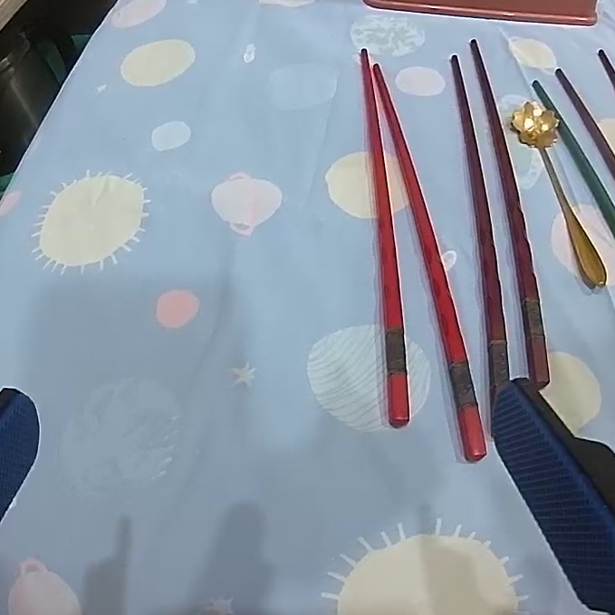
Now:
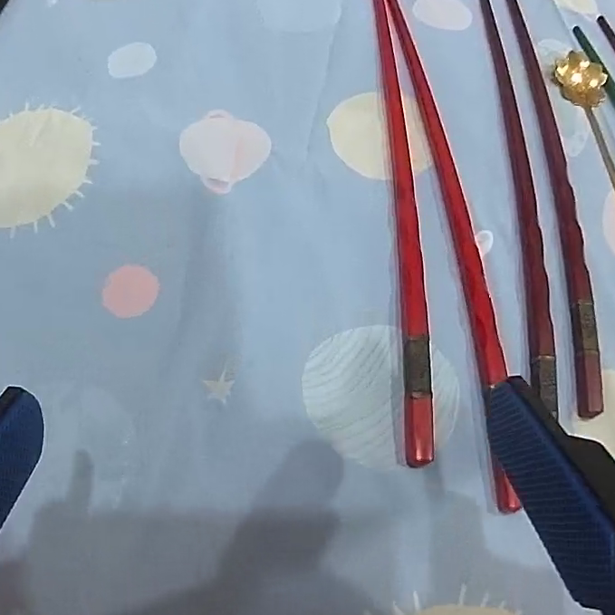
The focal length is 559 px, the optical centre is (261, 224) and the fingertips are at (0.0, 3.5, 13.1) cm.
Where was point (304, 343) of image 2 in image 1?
[307, 340]
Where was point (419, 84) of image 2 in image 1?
[398, 141]
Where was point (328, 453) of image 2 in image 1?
[327, 419]
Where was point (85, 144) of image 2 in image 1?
[138, 201]
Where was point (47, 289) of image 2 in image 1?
[111, 310]
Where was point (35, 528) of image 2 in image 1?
[100, 487]
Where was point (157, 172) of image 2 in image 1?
[193, 221]
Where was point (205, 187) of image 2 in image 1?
[232, 231]
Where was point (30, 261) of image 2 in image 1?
[96, 290]
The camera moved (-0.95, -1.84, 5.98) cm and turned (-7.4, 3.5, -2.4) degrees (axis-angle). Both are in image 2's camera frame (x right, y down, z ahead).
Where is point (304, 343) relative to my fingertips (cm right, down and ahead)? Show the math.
In image 1: (307, 340)
Lens distortion: small
Without the rotation = (307, 340) rotated by (7.4, -3.5, 2.4) degrees = (269, 267)
Shift in y = 267 - 343 = -76 px
Pixels from centre = 267 - 224 = 43 px
Depth = (focal length * move down - pixels from centre * move ahead) / shift = (559 * (-1.84) - 43 * 5.98) / (-76) = (-1028.56 - 257.14) / (-76) = -1285.7 / (-76) = 16.9 cm
Right of the camera = (x - centre x) * depth / focal length = (304 - 261) * 16.9 / 559 = 1.3 cm
Down from the camera = (y - centre y) * depth / focal length = (343 - 224) * 16.9 / 559 = 3.6 cm
From the fingertips = (right, down, depth) - fingertips = (1.3, 3.6, 16.9) - (0.0, 3.5, 13.1) = (1.3, 0.1, 3.8) cm
Between the fingers? no
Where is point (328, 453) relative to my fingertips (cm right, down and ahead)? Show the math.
In image 1: (327, 419)
Lens distortion: significant, but it mostly cancels in the depth
Without the rotation = (327, 419) rotated by (7.4, -3.5, 2.4) degrees = (284, 342)
Shift in y = 342 - 453 = -111 px
Pixels from centre = 342 - 224 = 118 px
Depth = (focal length * move down - pixels from centre * move ahead) / shift = (559 * (-1.84) - 118 * 5.98) / (-111) = (-1028.56 - 705.64) / (-111) = -1734.2 / (-111) = 15.6 cm
Right of the camera ~ 2.0 cm
Down from the camera ~ 6.9 cm
From the fingertips = (right, down, depth) - fingertips = (2.0, 6.9, 15.6) - (0.0, 3.5, 13.1) = (2.0, 3.4, 2.5) cm
Between the fingers? no
